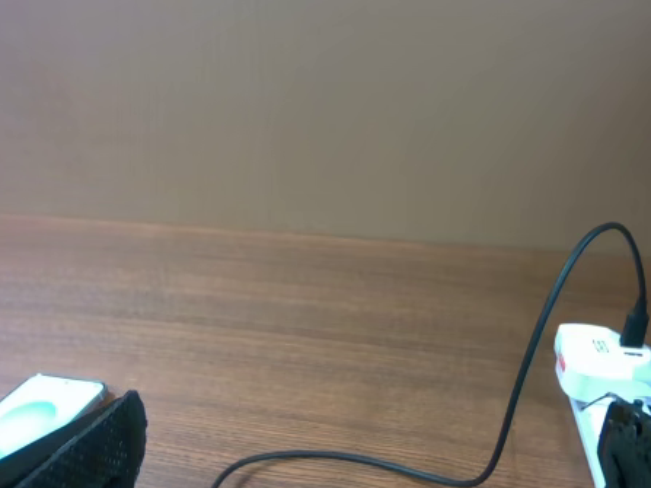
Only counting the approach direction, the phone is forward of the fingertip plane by 7.6 inches.
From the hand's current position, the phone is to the left.
